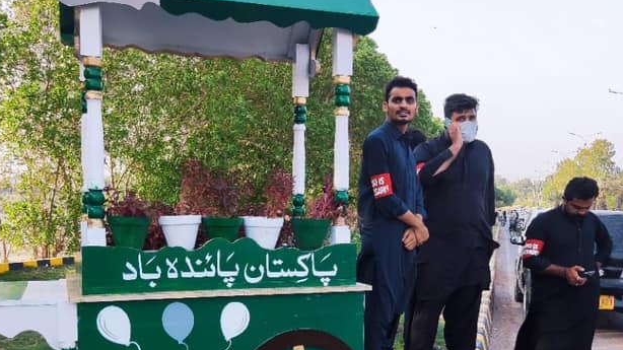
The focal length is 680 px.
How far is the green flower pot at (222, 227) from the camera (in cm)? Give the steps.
Opposite edges: (202, 228), (242, 229)
True size ≈ 19.8 cm
Size in pixels = √((242 − 202)² + (229 − 228)²) = 40 px
Distance = focal length × true size ÷ size in pixels = 680 × 19.8 ÷ 40 = 336.6 cm
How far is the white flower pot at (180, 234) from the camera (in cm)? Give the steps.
Opposite edges: (158, 221), (201, 221)
True size ≈ 21.0 cm
Size in pixels = 201 − 158 = 43 px
Distance = focal length × true size ÷ size in pixels = 680 × 21.0 ÷ 43 = 332.1 cm
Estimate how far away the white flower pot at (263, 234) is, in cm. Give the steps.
Opposite edges: (243, 226), (283, 226)
True size ≈ 20.7 cm
Size in pixels = 283 − 243 = 40 px
Distance = focal length × true size ÷ size in pixels = 680 × 20.7 ÷ 40 = 351.9 cm
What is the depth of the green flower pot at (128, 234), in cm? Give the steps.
Opposite edges: (108, 224), (150, 224)
True size ≈ 20.2 cm
Size in pixels = 150 − 108 = 42 px
Distance = focal length × true size ÷ size in pixels = 680 × 20.2 ÷ 42 = 327.0 cm
